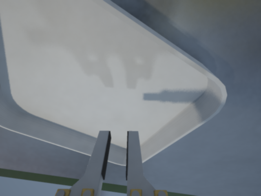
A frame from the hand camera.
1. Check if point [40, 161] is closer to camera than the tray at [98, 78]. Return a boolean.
False
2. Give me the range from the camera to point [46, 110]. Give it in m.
Point [46, 110] lies at roughly 0.187 m from the camera.
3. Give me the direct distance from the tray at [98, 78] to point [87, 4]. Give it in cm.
The segment joining the tray at [98, 78] and point [87, 4] has a length of 7.1 cm.
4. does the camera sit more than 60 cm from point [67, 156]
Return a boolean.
False
